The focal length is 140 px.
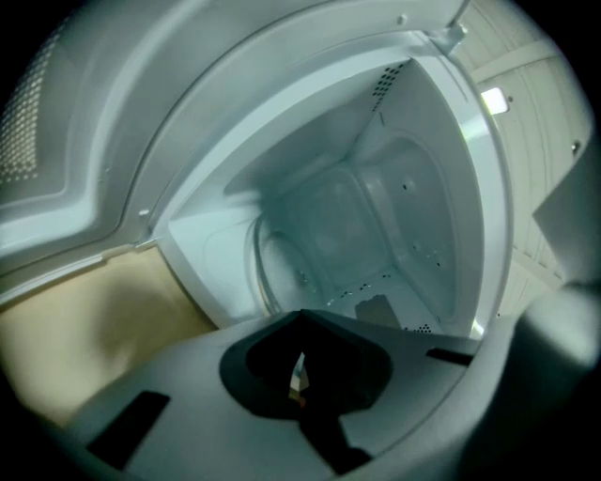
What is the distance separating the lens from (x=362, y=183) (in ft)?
0.829

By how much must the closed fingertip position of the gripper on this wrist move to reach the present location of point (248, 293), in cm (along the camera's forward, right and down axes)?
(2.8, -6.2, 0.2)

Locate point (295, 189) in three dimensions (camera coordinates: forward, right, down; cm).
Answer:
(27.7, -1.0, -10.4)

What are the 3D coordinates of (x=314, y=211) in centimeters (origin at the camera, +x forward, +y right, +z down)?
(28.7, 2.9, -5.9)

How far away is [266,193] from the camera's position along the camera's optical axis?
0.686 feet

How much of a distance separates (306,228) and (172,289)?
244 mm

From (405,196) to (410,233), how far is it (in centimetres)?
7.1

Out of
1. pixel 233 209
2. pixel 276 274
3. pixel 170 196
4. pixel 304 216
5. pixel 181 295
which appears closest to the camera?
pixel 170 196

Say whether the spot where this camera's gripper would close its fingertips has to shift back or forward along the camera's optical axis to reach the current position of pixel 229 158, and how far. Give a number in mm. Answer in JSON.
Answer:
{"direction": "back", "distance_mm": 48}

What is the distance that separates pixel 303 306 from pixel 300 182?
0.740ft

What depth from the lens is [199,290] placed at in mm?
90

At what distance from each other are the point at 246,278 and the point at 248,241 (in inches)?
1.75

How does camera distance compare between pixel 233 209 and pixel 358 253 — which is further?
pixel 358 253

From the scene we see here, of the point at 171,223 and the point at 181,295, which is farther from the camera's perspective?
the point at 181,295

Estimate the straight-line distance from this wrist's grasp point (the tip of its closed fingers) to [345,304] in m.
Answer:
0.225

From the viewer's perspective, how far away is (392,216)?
230 mm

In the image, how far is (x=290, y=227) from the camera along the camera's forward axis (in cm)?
28.4

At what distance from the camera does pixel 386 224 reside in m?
0.255

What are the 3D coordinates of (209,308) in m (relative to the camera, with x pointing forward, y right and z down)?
(0.094, -0.071, 0.053)

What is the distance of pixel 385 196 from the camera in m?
0.220

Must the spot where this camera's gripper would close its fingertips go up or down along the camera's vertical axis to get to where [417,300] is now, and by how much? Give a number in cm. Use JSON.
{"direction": "down", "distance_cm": 5.3}

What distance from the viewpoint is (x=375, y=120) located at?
0.312 feet

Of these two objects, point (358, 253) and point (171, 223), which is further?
point (358, 253)

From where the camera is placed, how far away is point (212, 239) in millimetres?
113

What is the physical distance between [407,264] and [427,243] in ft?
0.293

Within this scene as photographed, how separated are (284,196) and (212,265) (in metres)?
0.214

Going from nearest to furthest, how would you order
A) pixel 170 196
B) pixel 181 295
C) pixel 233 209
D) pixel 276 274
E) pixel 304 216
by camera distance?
pixel 170 196 < pixel 181 295 < pixel 233 209 < pixel 276 274 < pixel 304 216
